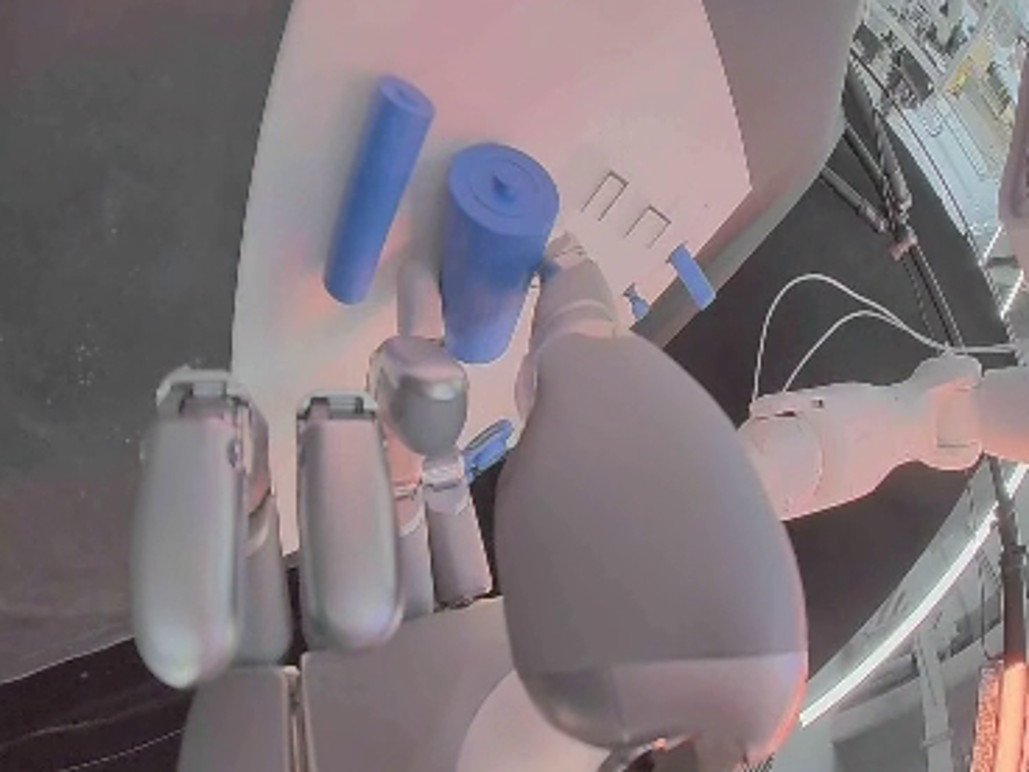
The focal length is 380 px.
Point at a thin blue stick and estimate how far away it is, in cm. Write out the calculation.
Location: (378, 186)
Opposite edges: (337, 301), (410, 84)
Size in the image = sqrt((410 - 337)^2 + (301 - 84)^2) = 229 px
Real size: about 5.3 cm
Depth = focal length * real size / size in the image = 380 * 5.3 / 229 = 8.8 cm
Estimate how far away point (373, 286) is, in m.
0.13
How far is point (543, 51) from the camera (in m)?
0.09
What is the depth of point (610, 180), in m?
0.16
